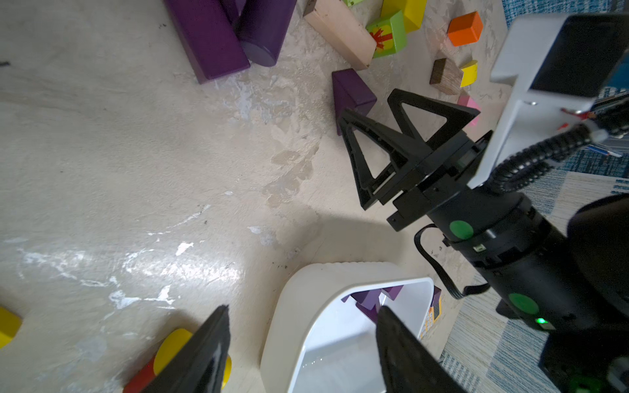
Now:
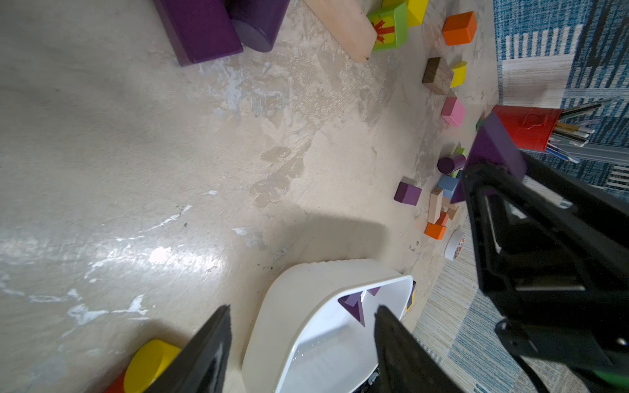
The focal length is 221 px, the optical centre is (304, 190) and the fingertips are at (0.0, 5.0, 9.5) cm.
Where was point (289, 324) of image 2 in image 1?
[300, 321]
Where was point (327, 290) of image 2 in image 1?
[336, 287]
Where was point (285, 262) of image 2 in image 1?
[299, 262]
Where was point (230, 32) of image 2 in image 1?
[239, 52]
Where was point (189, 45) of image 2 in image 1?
[205, 65]
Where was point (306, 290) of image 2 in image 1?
[318, 286]
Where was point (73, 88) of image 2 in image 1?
[116, 107]
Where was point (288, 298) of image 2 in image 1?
[300, 296]
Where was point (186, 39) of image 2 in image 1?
[203, 60]
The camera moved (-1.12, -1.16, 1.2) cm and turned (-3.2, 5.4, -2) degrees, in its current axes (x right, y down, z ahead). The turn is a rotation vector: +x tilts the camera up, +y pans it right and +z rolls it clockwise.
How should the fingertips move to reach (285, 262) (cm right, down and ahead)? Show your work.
Match in image 1: (299, 262)
Lens distortion: small
With the camera's turn undone = (299, 262) rotated by (3.2, -5.4, 2) degrees = (276, 248)
Disparity in y = 248 − 262 = -14 px
Pixels from centre = 248 − 190 = 58 px
Depth = (focal length × move down − pixels from centre × move ahead) / disparity = (221 × (-1.16) − 58 × 1.2) / (-14) = (-256.36 − 69.6) / (-14) = -325.96 / (-14) = 23.3 cm
Right of the camera ≈ -2.0 cm
Down from the camera ≈ 7.1 cm
From the fingertips = (right, down, depth) − fingertips = (-2.0, 7.1, 23.3) − (0.0, 5.0, 9.5) = (-2.0, 2.1, 13.8) cm
Would closing now pinch that exact spot? no
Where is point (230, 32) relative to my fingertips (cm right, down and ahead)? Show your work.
Match in image 1: (239, 52)
Lens distortion: small
With the camera's turn undone = (239, 52) rotated by (3.2, -5.4, 2) degrees = (218, 26)
Disparity in x = 218 − 230 = -12 px
Pixels from centre = 218 − 304 = -86 px
Depth = (focal length × move right − pixels from centre × move ahead) / disparity = (221 × (-1.12) − (-86) × 1.2) / (-12) = (-247.52 − (-103.2)) / (-12) = -144.32 / (-12) = 12.0 cm
Right of the camera ≈ -4.0 cm
Down from the camera ≈ -8.0 cm
From the fingertips = (right, down, depth) − fingertips = (-4.0, -8.0, 12.0) − (0.0, 5.0, 9.5) = (-4.0, -13.0, 2.5) cm
Would closing now pinch that exact spot? no
